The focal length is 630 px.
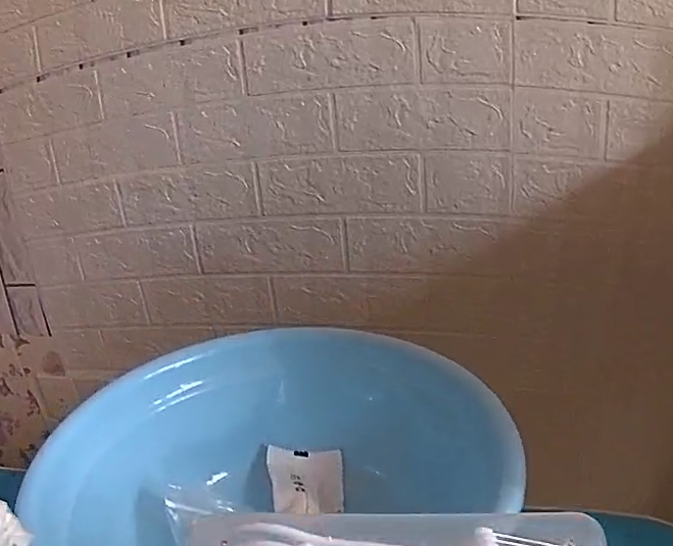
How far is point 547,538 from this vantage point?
103 millimetres

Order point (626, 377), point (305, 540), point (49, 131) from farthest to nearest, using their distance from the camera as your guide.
point (49, 131) > point (626, 377) > point (305, 540)

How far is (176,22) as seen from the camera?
0.697m

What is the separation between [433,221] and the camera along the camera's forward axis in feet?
2.368

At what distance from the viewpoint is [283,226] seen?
773 mm

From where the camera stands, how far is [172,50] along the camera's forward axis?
0.712m

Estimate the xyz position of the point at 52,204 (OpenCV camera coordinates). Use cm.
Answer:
(-40.5, -12.0, 83.9)

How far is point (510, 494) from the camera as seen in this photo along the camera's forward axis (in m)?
0.248

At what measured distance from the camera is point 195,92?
728mm

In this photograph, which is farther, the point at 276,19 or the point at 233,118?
the point at 233,118

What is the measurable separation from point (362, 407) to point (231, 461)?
0.315 ft

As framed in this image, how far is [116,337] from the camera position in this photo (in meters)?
0.908

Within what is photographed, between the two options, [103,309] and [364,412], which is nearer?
[364,412]

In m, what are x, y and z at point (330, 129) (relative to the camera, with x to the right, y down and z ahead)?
(-0.009, -0.167, 0.710)

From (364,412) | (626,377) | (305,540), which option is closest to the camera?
(305,540)

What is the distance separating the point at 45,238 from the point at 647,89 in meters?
0.809

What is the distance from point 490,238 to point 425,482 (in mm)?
419

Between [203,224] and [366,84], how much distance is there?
0.273 m

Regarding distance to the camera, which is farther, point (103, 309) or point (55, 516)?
point (103, 309)

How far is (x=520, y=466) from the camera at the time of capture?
0.266m

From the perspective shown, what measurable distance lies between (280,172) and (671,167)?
0.444m

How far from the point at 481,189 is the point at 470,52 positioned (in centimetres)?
15.8

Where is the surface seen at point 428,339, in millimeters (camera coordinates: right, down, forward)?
(116, 83, 782)
